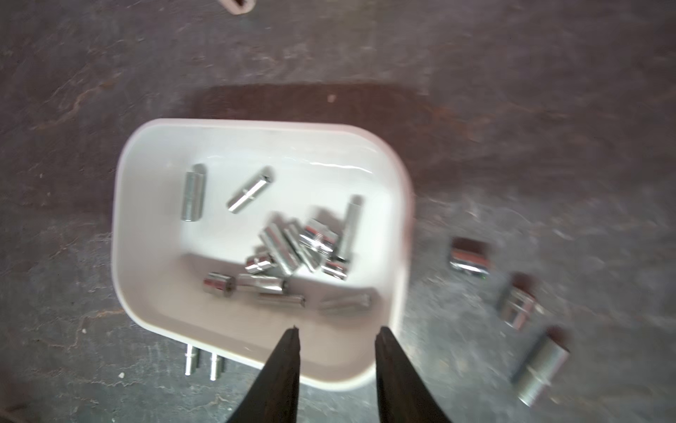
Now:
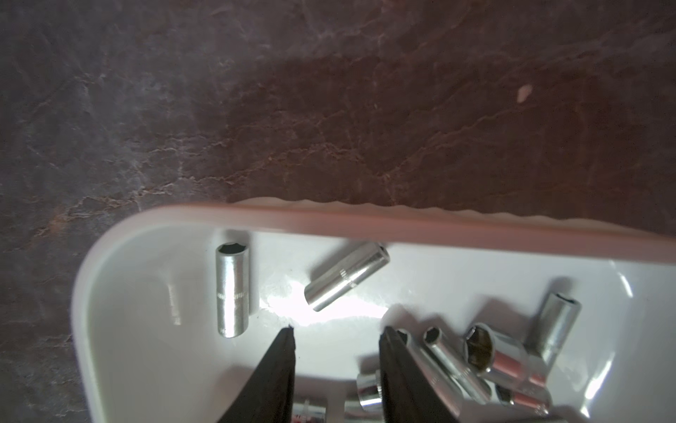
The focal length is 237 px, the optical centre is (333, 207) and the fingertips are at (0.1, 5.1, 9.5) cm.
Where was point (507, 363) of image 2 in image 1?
[326, 241]
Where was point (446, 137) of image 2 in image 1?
[299, 118]
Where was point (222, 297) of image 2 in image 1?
[186, 196]
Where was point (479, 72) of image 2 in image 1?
[311, 89]
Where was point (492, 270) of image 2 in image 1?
[320, 190]
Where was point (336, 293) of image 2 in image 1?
[243, 202]
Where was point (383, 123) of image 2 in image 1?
[272, 113]
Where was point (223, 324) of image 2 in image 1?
[184, 211]
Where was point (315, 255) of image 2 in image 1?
[235, 186]
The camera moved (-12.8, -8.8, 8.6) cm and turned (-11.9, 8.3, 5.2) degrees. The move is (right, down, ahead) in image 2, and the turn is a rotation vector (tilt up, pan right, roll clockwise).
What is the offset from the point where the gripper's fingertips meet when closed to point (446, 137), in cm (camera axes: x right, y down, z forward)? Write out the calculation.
Same point in image 1: (299, 118)
Lens distortion: small
Without the rotation = (299, 118) rotated by (11.9, -8.3, -5.2) degrees = (245, 57)
Parallax in x = 245 − 446 = -201 px
Pixels from centre = 245 − 333 = -88 px
Depth = (focal length × move right − pixels from centre × move ahead) / parallax = (237 × (-12.8) − (-88) × 8.6) / (-201) = (-3033.6 − (-756.8)) / (-201) = -2276.8 / (-201) = 11.3 cm
Right of the camera ≈ 5.4 cm
Down from the camera ≈ -3.1 cm
From the fingertips = (right, down, depth) − fingertips = (5.4, -3.1, 11.3) − (0.1, 5.1, 9.5) = (5.3, -8.2, 1.8) cm
Is that point where the fingertips would close? no
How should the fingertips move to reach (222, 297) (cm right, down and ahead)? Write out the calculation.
Same point in image 1: (186, 196)
Lens distortion: small
Without the rotation = (186, 196) rotated by (11.9, -8.3, -5.2) degrees = (125, 159)
Parallax in y = 159 − 297 = -138 px
Pixels from centre = 159 − 207 = -48 px
Depth = (focal length × move down − pixels from centre × move ahead) / parallax = (237 × (-8.8) − (-48) × 8.6) / (-138) = (-2085.6 − (-412.8)) / (-138) = -1672.8 / (-138) = 12.1 cm
Right of the camera ≈ -5.7 cm
Down from the camera ≈ 4.3 cm
From the fingertips = (right, down, depth) − fingertips = (-5.7, 4.3, 12.1) − (0.1, 5.1, 9.5) = (-5.8, -0.8, 2.6) cm
Is that point where the fingertips would close? no
